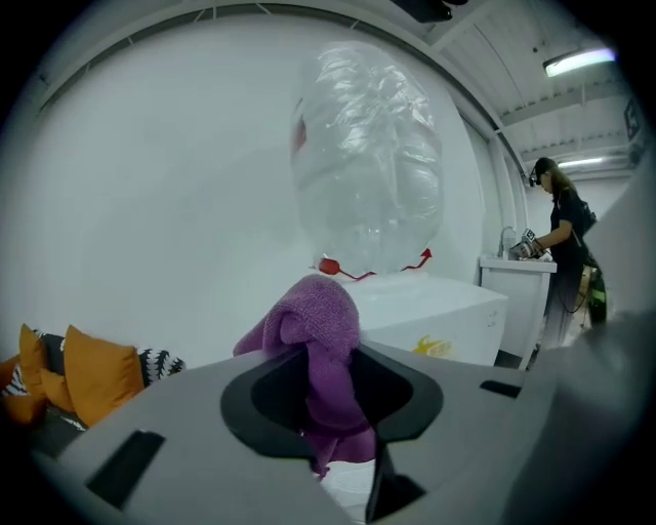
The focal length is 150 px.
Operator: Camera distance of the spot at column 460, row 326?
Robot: Roughly 0.128m.
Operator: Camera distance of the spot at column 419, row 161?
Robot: Roughly 0.153m.
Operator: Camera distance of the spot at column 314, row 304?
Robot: Roughly 0.097m.
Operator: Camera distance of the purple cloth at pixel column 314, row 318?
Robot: Roughly 0.092m.
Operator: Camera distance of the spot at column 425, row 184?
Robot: Roughly 0.163m.
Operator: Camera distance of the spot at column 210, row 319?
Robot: Roughly 0.370m.
